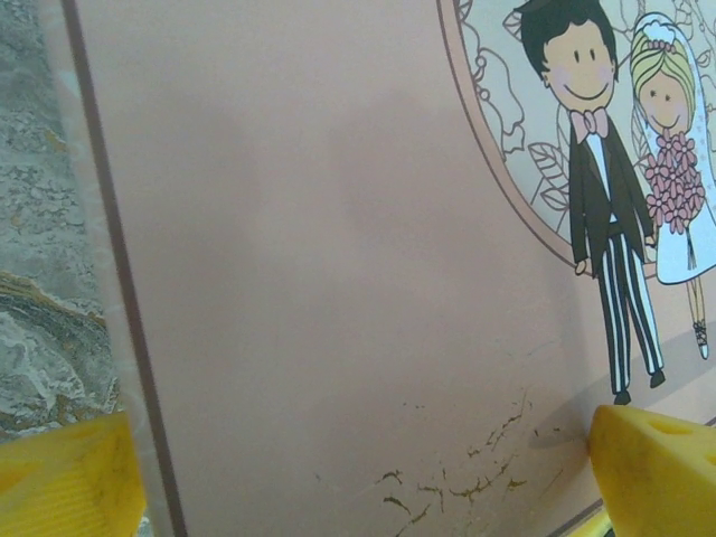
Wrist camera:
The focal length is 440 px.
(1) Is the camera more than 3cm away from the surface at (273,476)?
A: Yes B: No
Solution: A
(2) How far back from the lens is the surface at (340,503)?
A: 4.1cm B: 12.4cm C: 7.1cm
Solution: C
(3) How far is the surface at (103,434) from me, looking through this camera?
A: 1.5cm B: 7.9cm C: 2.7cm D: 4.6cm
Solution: B
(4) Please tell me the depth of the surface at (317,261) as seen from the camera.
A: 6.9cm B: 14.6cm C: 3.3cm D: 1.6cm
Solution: A
